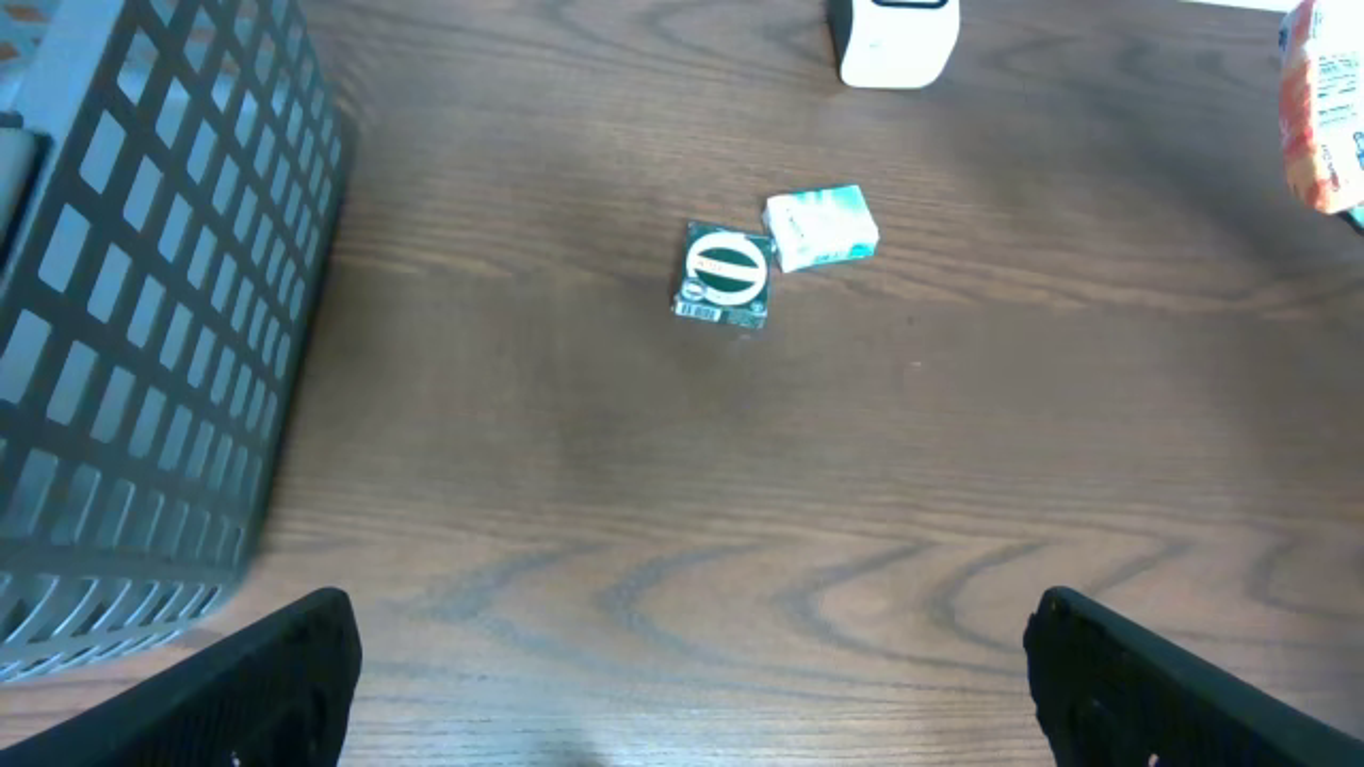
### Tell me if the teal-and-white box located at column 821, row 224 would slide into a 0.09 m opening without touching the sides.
Yes

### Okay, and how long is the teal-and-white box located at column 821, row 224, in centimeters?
7 cm

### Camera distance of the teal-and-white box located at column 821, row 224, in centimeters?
49 cm

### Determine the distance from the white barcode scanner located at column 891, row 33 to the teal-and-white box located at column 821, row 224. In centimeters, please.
18 cm

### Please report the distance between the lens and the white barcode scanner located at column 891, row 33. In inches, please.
21 in

